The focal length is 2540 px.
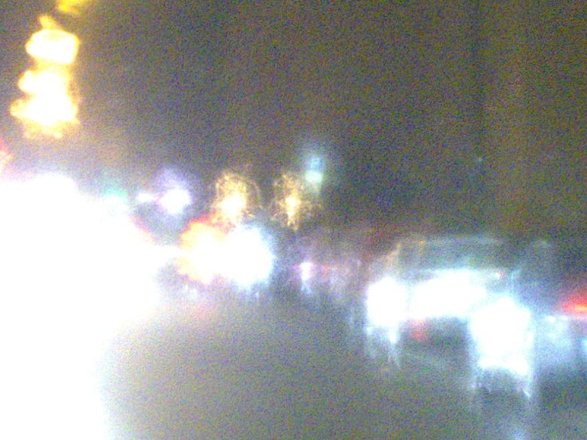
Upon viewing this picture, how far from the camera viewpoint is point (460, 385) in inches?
1275

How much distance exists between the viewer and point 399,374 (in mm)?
32301

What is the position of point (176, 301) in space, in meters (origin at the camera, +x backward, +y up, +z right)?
(-52.33, -1.67, -2.42)

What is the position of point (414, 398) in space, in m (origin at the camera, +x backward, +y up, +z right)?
(-32.36, -2.26, 1.55)

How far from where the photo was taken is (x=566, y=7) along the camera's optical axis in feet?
224

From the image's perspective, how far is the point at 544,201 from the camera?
226ft

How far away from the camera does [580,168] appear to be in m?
68.2

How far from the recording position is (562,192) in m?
68.2

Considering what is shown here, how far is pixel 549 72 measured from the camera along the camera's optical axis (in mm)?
68204

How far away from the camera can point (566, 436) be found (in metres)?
21.2

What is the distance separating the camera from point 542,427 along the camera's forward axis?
21.2 metres
